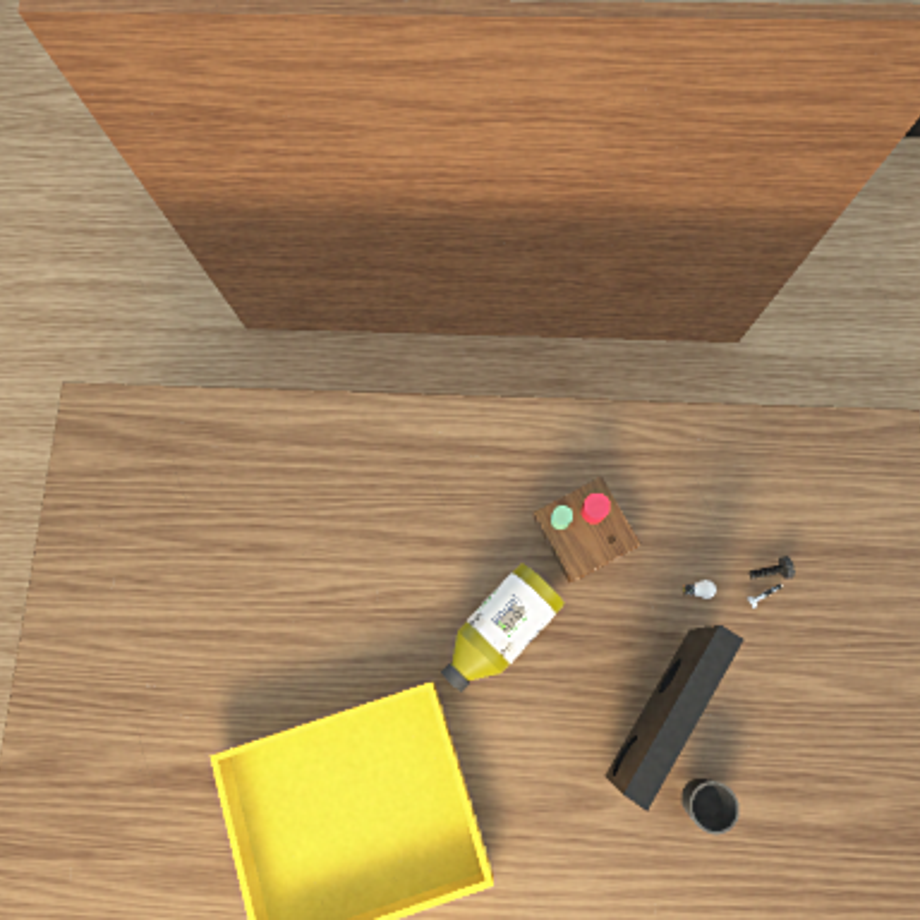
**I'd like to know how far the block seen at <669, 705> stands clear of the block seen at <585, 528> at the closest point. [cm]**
10.2cm.

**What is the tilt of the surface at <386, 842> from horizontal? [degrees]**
0 degrees.

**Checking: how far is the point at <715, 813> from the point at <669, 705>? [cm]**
16.0cm.

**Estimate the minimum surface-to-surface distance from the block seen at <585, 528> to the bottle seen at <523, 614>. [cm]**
2.4cm.

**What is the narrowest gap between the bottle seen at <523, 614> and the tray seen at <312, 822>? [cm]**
1.3cm.

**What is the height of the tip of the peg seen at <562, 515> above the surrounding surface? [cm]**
2.8cm.

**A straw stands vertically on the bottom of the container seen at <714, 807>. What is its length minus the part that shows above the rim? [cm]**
4.4cm.

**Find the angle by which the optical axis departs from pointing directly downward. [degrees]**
14 degrees.

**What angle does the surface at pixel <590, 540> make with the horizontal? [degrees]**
0 degrees.

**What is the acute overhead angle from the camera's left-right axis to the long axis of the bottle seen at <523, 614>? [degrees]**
46 degrees.

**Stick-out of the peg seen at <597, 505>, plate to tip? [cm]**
3.3cm.

